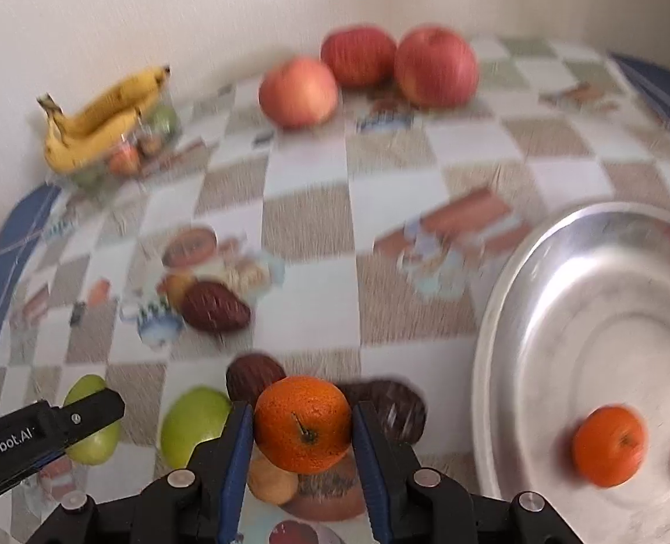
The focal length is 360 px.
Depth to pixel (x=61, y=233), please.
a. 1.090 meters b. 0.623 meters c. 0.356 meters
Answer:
c
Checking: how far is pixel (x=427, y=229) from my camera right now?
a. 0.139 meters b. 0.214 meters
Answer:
b
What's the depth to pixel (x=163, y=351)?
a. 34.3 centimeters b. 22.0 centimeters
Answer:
b
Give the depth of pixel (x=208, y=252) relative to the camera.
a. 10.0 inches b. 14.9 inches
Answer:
a
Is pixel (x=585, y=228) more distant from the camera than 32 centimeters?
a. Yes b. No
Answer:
b
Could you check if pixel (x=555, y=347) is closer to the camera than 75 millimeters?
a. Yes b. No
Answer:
b
